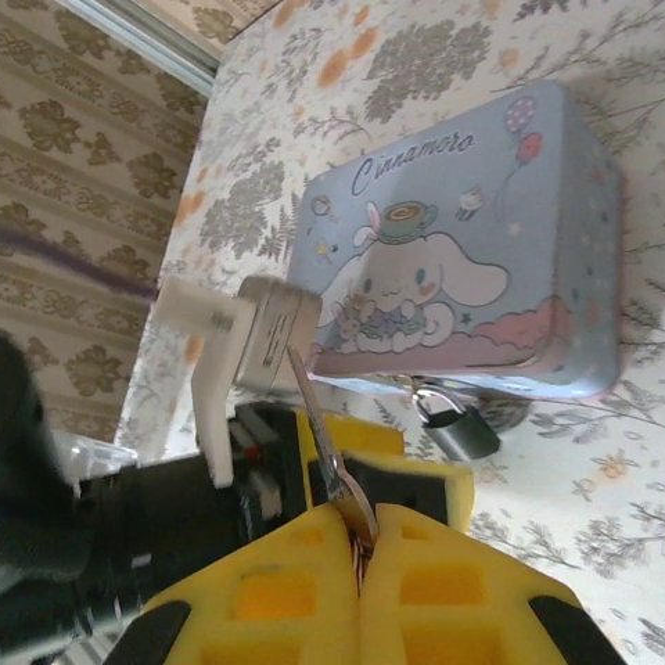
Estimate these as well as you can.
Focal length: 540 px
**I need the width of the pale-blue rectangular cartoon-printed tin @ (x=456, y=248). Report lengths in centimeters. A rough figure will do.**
18 centimeters

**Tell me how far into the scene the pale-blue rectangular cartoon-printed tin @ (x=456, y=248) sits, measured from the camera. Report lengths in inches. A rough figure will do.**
10 inches, roughly.

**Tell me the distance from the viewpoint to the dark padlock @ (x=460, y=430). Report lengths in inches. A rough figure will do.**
Roughly 11 inches from the viewpoint.

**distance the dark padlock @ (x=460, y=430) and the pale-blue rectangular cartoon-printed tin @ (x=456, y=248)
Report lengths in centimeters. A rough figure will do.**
9 centimeters or so.

